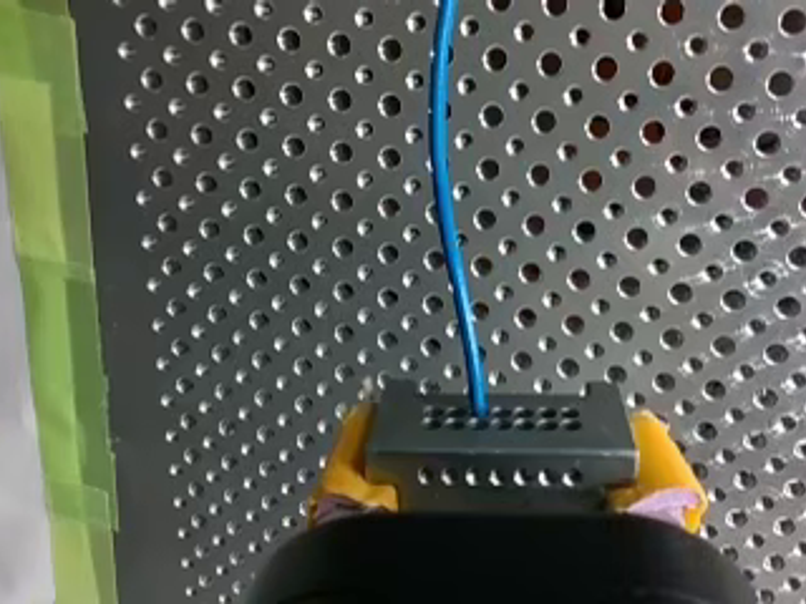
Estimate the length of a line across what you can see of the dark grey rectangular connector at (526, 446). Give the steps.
Actual size ~ 3.9 cm
Endpoints: (368, 445), (633, 448)
Size in the image = sqrt((633 - 368)**2 + (448 - 445)**2) = 265 px
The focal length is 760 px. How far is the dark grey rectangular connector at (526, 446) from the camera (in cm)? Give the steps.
Depth = focal length * actual size / size in the image = 760 * 3.9 / 265 = 11.2 cm
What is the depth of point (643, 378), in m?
0.317
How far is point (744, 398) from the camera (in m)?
0.312
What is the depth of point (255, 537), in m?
0.394
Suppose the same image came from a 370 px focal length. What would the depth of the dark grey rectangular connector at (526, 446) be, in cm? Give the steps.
Depth = focal length * actual size / size in the image = 370 * 3.9 / 265 = 5.4 cm
